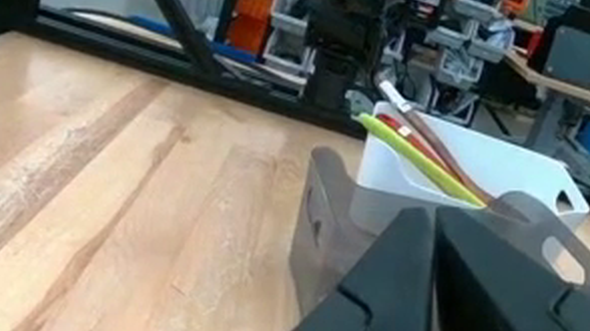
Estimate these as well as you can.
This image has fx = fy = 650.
Order pixel (x=346, y=121) and pixel (x=460, y=107) by distance to the camera: which is closest? Answer in a sentence. The nearer to the camera, of pixel (x=346, y=121) and pixel (x=460, y=107), is pixel (x=346, y=121).
camera to pixel (x=552, y=289) distance pls
Answer in a sentence. Pixel (x=552, y=289) appears at a camera distance of 7.3cm.
Tell me the distance from the camera to pixel (x=508, y=315). Answer in a sentence. The camera is separated from pixel (x=508, y=315) by 6.8cm.
Is it more than 40cm from the camera to pixel (x=51, y=47)? Answer yes or no. yes
